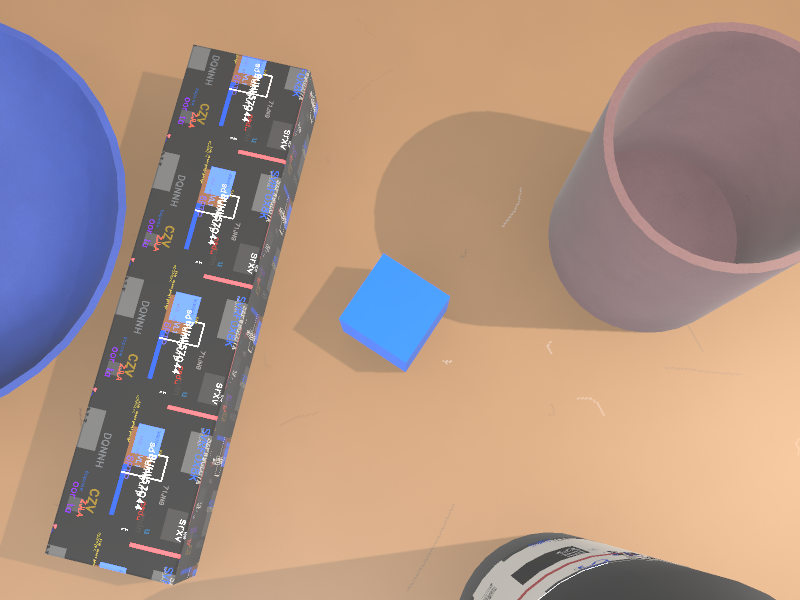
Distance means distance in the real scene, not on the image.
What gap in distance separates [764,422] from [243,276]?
8.51 inches

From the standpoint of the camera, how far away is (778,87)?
1.079 feet

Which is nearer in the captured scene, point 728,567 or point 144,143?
point 728,567

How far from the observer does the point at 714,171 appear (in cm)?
40.6

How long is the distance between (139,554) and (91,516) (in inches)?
0.87

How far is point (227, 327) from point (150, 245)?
43mm

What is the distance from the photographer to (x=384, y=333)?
37.4cm

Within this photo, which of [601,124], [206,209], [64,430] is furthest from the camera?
[64,430]

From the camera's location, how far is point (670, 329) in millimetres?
403

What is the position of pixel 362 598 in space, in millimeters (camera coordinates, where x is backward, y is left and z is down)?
(-385, 15, 117)

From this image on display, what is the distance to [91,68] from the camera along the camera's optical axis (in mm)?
427

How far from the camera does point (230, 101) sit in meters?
0.381

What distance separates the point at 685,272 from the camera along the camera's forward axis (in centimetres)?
30.4

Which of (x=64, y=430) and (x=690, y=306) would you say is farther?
(x=64, y=430)

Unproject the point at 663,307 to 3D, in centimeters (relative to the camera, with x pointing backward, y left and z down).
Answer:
(-35.3, -9.4, 0.3)

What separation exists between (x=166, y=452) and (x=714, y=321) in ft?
0.737

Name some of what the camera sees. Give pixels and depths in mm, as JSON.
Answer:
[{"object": "box", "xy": [187, 320], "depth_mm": 365}]

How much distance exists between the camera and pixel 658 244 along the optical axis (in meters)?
0.295
